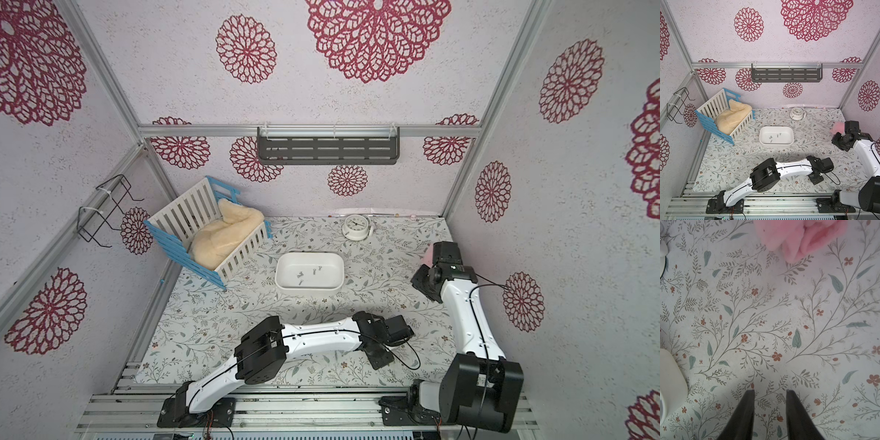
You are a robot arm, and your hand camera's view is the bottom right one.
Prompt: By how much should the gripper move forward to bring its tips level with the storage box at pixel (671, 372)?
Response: I'd say 141 mm.

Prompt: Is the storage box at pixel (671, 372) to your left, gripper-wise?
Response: Yes

